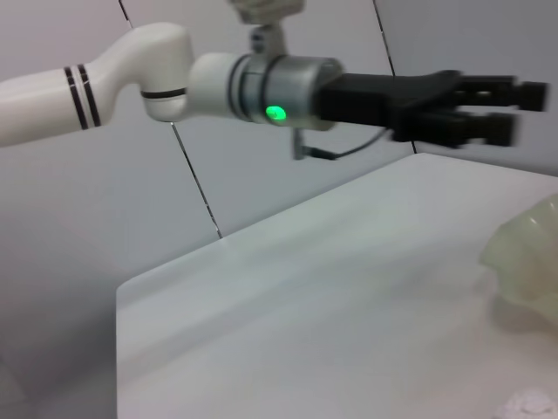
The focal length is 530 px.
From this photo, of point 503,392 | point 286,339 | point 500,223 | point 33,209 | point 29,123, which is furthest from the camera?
point 33,209

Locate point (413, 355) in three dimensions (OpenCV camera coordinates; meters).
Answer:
(0.112, 0.125, 0.460)

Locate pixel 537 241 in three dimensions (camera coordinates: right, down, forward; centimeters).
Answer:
(23.7, 2.8, 49.9)

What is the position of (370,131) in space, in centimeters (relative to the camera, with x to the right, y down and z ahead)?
(15.8, -14.6, 97.0)

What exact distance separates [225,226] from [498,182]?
17.69 inches

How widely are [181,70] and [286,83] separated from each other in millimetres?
108

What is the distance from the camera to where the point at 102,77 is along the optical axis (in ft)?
1.537

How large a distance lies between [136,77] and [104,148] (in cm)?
38.8

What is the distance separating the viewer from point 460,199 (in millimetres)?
732

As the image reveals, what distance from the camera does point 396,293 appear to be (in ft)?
1.848

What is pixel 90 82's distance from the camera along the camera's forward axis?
46.5 cm

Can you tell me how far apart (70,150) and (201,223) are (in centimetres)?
23.8

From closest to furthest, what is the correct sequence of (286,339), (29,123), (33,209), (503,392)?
(503,392) < (29,123) < (286,339) < (33,209)

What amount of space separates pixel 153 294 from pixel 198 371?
0.264m

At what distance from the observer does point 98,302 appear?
2.916ft

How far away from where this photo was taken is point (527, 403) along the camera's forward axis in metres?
0.320

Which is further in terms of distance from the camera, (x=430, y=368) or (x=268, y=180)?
(x=268, y=180)

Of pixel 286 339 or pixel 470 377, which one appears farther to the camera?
pixel 286 339

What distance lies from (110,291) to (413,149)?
60.4 centimetres

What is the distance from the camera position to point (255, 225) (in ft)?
3.042

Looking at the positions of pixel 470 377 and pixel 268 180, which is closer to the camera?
pixel 470 377

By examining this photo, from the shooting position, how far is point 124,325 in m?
0.726

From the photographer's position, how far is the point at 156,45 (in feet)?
1.527
